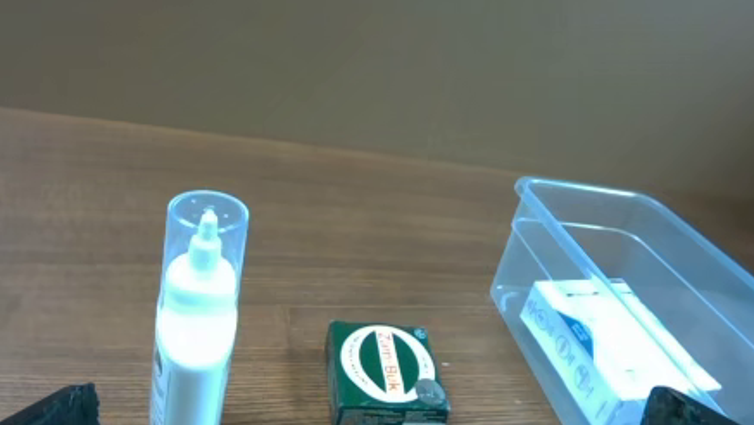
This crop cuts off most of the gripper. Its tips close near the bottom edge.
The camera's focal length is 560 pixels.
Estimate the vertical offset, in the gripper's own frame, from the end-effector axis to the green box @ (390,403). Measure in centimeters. Down: 14.9 centimeters.
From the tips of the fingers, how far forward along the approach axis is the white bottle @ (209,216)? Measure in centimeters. Approx. 11.1 centimeters.
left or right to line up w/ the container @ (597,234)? Right.
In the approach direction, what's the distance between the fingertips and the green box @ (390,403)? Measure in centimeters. Approx. 15.4 centimeters.
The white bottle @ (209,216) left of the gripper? Yes.
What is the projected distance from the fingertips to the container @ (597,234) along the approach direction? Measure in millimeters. Approx. 326 millimeters.
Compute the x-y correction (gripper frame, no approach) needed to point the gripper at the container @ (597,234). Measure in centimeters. Right: 18.0 centimeters, down: 13.9 centimeters.
